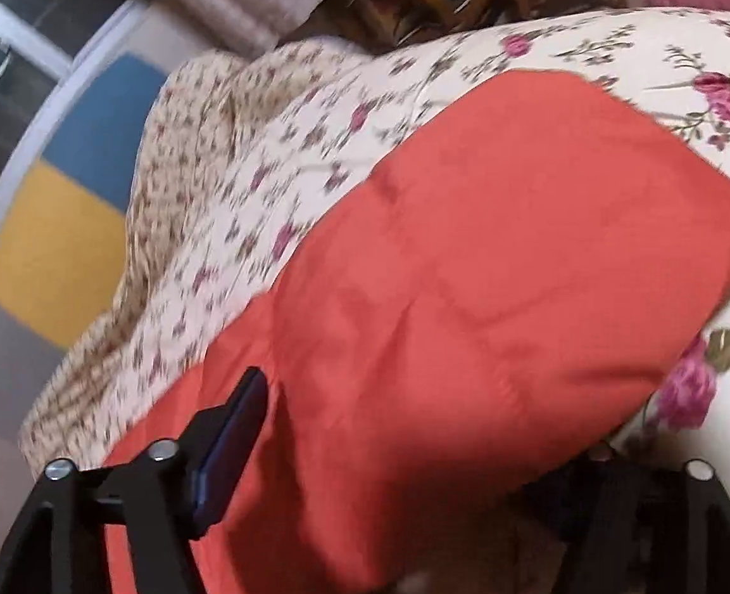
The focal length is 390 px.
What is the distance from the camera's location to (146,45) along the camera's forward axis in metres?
0.98

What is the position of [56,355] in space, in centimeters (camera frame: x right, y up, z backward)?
(-81.6, -16.6, -78.6)

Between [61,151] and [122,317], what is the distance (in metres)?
0.49

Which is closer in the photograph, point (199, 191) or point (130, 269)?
point (130, 269)

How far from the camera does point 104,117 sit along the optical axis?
80.4 cm

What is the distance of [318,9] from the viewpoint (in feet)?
3.65

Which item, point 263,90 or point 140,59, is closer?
point 263,90

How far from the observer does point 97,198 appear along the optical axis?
32.18 inches

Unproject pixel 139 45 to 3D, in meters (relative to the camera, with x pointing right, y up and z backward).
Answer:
(-0.783, 0.842, -0.965)

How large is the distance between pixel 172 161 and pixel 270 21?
57.5 cm

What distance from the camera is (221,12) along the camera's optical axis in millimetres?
923

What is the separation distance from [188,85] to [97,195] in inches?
14.57

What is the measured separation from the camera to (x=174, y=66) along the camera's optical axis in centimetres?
105.2

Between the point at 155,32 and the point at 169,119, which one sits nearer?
the point at 169,119

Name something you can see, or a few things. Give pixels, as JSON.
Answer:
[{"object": "sleeve", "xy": [472, 258]}]

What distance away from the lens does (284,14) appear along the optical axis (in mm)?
994

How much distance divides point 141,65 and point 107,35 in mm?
356

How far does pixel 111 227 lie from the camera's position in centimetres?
84.2
